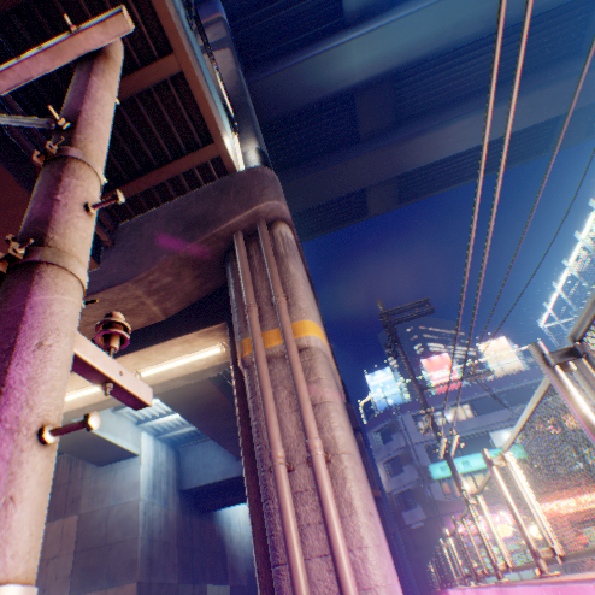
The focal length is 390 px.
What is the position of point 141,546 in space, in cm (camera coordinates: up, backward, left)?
(-999, -1410, 627)

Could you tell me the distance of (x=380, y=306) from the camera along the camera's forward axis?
14740 millimetres

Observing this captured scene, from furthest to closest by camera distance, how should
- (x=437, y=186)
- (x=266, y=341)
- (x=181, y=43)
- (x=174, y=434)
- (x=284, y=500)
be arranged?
(x=437, y=186), (x=174, y=434), (x=181, y=43), (x=266, y=341), (x=284, y=500)

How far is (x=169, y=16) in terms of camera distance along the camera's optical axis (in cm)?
671

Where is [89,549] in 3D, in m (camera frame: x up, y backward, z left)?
(-10.38, -14.24, 8.55)

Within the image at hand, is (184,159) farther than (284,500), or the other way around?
(184,159)

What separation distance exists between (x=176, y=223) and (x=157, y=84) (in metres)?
2.57

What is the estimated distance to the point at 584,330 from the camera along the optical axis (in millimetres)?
2512

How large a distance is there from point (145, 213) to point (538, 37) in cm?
2769

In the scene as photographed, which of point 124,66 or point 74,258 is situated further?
point 124,66

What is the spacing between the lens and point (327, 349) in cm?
690

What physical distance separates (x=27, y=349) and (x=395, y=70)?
26502 millimetres

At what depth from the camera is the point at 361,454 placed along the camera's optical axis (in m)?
18.3

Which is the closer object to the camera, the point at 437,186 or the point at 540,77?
the point at 540,77

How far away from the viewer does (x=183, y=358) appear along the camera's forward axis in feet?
29.3

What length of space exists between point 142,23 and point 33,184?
3440 mm

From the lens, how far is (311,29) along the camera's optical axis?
22.3 meters

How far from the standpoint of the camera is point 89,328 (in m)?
8.40

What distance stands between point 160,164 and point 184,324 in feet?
12.0

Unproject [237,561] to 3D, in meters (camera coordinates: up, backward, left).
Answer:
(-16.43, -22.26, 3.74)

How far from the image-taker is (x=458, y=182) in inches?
1281

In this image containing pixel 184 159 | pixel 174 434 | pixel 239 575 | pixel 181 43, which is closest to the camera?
pixel 181 43

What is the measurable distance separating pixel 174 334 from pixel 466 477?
110 ft
